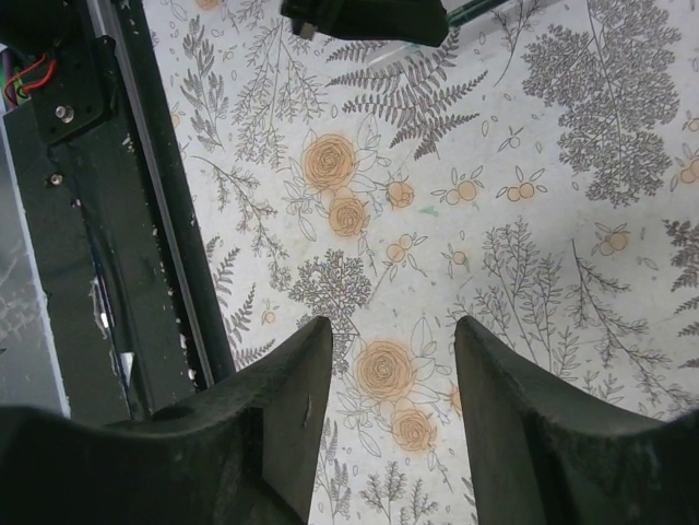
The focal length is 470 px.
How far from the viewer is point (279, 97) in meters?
0.351

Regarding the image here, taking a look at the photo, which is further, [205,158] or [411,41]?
[205,158]

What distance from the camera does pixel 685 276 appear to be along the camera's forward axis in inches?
9.77

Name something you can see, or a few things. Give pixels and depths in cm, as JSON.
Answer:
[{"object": "fern-and-flower-printed desk", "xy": [583, 164], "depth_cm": 27.1}]

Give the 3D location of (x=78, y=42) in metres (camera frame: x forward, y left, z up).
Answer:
(0.413, 0.223, 0.182)

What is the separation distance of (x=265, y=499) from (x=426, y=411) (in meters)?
0.237

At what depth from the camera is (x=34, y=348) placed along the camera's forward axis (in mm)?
417

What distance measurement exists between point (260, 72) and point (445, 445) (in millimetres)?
292

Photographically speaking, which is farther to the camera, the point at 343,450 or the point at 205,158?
the point at 205,158

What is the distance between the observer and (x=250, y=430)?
0.070 meters

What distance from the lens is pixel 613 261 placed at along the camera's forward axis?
0.861 feet

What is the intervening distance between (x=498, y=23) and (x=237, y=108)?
19.5cm

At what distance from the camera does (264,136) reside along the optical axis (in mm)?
353

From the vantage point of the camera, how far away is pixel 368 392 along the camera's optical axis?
312mm

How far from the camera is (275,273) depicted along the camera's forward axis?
0.342 meters

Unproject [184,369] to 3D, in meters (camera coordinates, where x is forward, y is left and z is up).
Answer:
(0.365, 0.123, -0.080)

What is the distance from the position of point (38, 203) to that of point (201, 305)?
0.182 meters

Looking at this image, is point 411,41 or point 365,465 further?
point 365,465
